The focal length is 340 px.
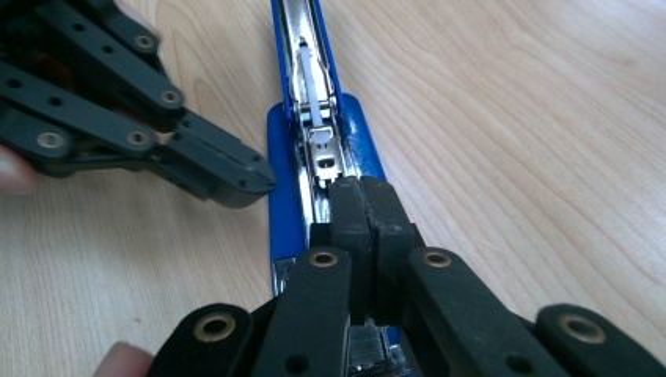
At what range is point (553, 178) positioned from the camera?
162 millimetres

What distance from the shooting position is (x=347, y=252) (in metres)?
0.078

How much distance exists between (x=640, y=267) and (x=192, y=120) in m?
0.187

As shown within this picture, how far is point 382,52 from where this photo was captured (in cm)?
20.7

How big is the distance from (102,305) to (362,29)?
205 mm

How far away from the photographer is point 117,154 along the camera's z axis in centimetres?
11.1

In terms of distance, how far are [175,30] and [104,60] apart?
133mm

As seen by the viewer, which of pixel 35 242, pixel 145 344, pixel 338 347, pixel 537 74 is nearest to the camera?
pixel 338 347

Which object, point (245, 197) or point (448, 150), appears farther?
point (448, 150)

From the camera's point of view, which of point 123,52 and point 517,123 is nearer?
point 123,52

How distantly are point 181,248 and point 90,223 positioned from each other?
0.049 m

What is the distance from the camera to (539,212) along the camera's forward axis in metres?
0.154

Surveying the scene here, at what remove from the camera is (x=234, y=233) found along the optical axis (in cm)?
15.5

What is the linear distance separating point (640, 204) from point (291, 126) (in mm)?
162

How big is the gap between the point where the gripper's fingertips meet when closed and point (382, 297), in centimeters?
3.8

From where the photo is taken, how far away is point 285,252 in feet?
0.447

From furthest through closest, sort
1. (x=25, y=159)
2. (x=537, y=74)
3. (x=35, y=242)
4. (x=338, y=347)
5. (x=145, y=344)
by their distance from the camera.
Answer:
(x=537, y=74)
(x=35, y=242)
(x=145, y=344)
(x=25, y=159)
(x=338, y=347)

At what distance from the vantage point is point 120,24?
11.7cm

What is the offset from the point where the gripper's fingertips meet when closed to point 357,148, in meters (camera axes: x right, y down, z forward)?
(0.003, -0.025, 0.045)

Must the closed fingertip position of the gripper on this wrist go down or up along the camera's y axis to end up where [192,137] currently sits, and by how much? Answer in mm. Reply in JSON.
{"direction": "up", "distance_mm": 24}

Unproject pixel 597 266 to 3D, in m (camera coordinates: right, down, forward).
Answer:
(0.111, 0.033, 0.142)

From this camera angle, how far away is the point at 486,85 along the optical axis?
19.1 centimetres

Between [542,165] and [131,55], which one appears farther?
[542,165]

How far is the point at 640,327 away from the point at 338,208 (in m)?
0.133

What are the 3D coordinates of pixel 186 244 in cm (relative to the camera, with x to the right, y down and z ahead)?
(-6.6, 2.5, 15.4)

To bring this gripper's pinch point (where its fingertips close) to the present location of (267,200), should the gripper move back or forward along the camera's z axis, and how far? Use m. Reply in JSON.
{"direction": "forward", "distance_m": 0.042}

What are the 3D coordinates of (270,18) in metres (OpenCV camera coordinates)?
(-0.041, -0.113, 0.227)
